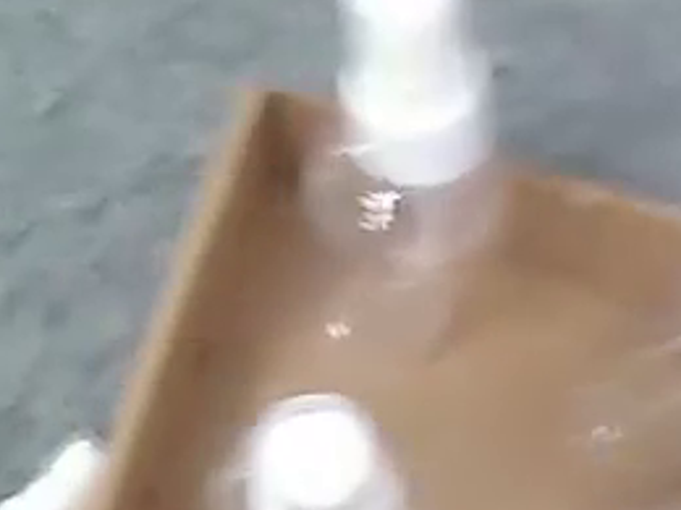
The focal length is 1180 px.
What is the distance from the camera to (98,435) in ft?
1.180

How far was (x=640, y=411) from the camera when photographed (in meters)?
0.348

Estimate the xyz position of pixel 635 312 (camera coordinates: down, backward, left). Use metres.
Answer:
(0.018, -0.369, -0.092)

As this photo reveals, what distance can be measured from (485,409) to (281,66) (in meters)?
0.136

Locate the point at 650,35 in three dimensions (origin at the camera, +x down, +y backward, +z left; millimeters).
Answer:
(-73, -408, -103)

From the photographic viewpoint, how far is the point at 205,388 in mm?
358

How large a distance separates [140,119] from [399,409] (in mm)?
133

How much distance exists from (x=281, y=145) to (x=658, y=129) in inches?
4.93

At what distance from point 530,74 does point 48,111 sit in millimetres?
161

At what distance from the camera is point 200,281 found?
1.097 ft

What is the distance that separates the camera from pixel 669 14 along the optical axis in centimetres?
41.0

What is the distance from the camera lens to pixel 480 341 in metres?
0.368

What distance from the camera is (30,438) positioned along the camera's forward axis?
0.360m

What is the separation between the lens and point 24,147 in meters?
0.399

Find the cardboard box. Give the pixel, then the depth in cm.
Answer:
[202, 255], 33.1 cm
